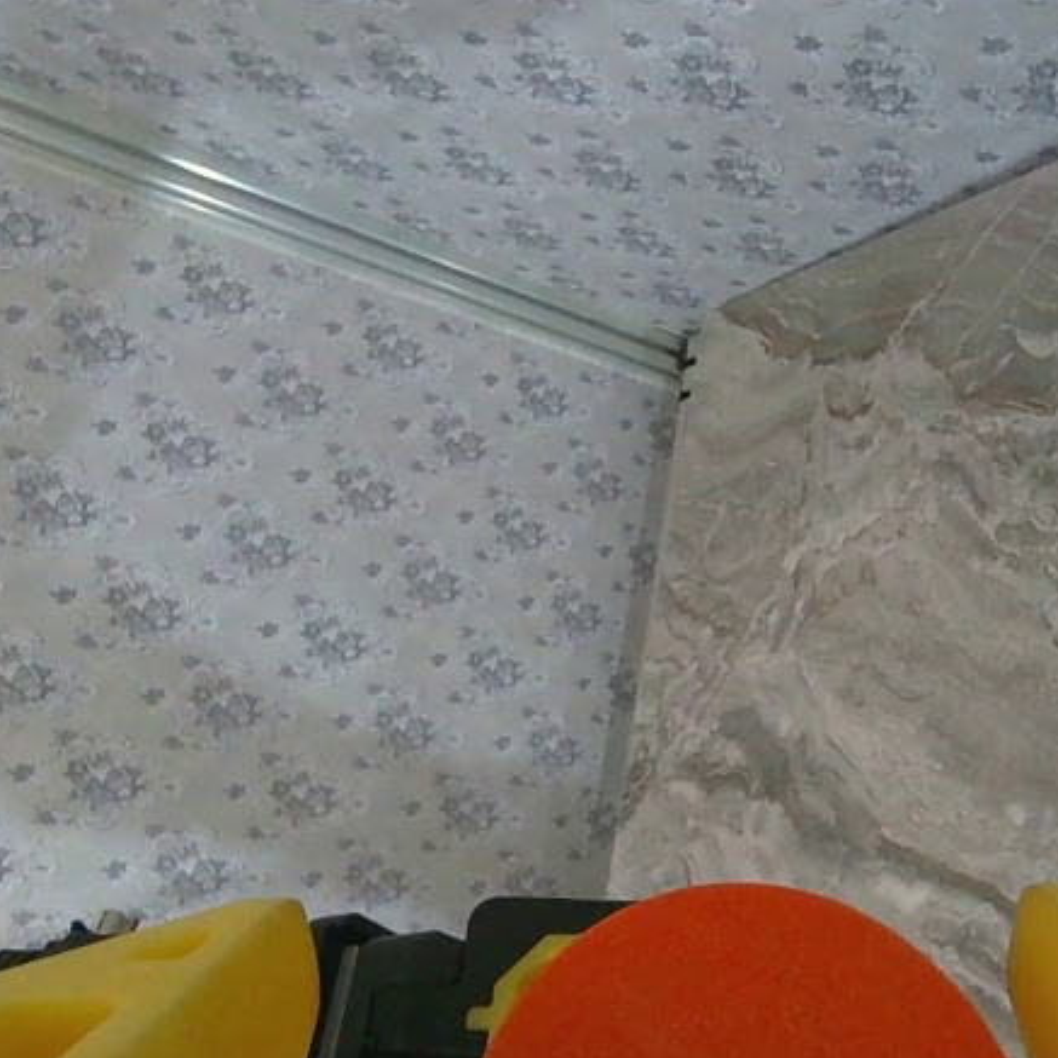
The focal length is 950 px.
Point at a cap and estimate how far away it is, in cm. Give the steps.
Pixel: (746, 1027)
Opposite edges: (502, 1021), (981, 1021)
Size in pixels = 981 - 502 = 479 px
Real size ≈ 4.4 cm
Depth = focal length × real size / size in pixels = 950 × 4.4 / 479 = 8.7 cm
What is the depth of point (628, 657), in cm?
83.6
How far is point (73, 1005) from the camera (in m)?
0.071
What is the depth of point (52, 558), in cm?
61.7
